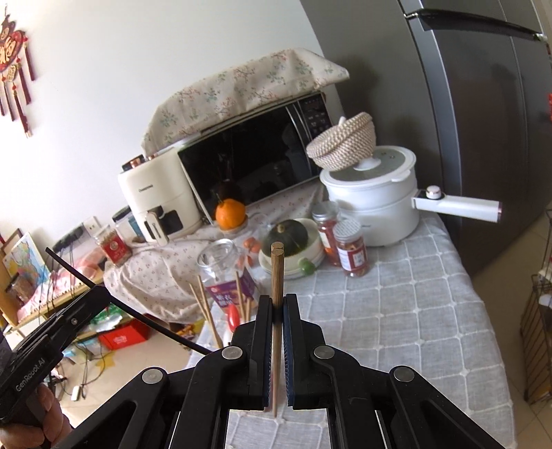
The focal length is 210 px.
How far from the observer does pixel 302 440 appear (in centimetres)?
28.7

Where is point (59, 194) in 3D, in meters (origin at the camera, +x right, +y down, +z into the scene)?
(-1.078, -0.185, 0.910)

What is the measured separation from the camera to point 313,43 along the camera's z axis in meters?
0.858

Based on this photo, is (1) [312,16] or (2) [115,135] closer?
(1) [312,16]

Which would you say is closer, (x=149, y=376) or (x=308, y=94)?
(x=149, y=376)

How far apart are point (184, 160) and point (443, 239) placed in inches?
28.31

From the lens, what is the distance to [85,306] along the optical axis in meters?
0.147

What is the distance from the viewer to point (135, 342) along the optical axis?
1.035 m

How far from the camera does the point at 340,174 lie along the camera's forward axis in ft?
1.893

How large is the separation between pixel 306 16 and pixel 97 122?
100.4cm

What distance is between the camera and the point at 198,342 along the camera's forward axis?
0.542 m

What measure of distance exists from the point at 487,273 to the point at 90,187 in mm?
1671

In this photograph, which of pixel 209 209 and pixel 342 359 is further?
pixel 209 209

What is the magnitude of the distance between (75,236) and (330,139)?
123.1 centimetres

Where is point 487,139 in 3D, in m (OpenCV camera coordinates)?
(0.565, -0.248, 0.475)

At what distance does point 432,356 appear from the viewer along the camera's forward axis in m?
0.320

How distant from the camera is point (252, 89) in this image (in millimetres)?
614

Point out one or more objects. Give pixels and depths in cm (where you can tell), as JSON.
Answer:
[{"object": "green squash", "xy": [286, 238]}, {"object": "microwave", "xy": [255, 166], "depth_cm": 73.5}, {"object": "white pot", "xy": [376, 204], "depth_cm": 51.5}, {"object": "wooden chopstick", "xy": [277, 273]}, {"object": "grey checked cloth", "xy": [397, 311], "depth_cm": 43.0}, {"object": "red spoon", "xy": [233, 316], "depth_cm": 35.7}]
